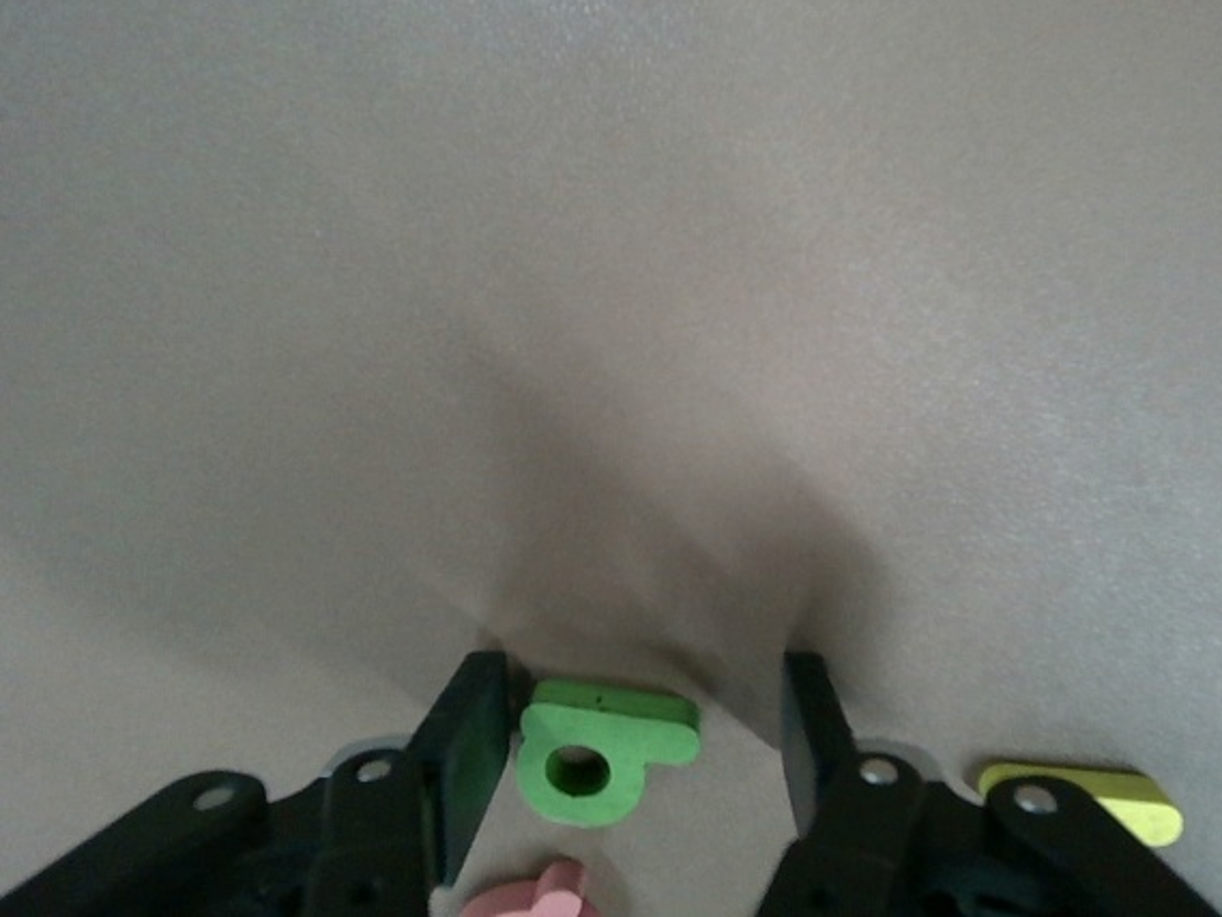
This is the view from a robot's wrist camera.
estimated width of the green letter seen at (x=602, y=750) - 2.9 cm
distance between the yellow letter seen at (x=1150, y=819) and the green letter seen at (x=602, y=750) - 9.8 cm
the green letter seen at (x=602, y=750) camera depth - 14.9 cm
